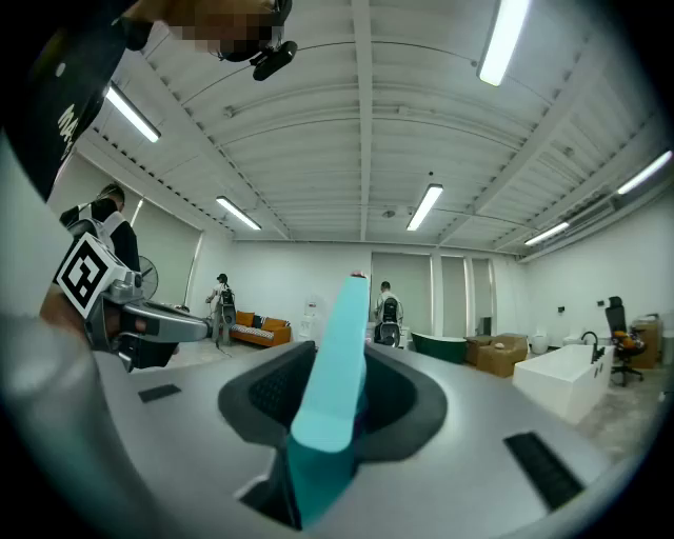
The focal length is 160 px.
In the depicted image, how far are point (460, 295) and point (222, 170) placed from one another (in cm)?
533.3

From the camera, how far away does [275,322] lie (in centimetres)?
342.1

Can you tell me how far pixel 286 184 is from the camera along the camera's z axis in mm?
2260

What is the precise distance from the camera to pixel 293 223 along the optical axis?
3.54 meters

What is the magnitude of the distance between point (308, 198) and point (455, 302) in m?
4.04

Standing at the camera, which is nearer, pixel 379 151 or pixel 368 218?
pixel 379 151

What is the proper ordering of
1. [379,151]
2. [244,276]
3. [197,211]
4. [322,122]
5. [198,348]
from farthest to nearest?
[244,276] → [197,211] → [198,348] → [379,151] → [322,122]

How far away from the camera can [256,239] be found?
4.10m

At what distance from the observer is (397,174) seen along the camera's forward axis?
1877 mm

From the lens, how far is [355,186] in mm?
2226

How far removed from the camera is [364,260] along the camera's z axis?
3.80 meters

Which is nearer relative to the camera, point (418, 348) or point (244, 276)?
point (418, 348)

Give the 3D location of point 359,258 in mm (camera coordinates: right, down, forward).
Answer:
(521, -169, 3821)

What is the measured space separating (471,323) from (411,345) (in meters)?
1.68

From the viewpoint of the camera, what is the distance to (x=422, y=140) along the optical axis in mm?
1322

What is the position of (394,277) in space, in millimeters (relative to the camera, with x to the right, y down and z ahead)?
(1356, 291, 3704)

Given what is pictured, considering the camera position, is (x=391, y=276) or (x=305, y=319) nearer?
(x=305, y=319)

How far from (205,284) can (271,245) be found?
6.660 ft

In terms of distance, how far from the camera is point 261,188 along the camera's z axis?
2.35 meters

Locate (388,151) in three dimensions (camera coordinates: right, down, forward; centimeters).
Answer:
(57.1, -131.2, 154.8)

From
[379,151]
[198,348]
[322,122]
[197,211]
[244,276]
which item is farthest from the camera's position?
[244,276]

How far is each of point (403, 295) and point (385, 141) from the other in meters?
3.15

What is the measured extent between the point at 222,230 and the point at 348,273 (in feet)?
11.99
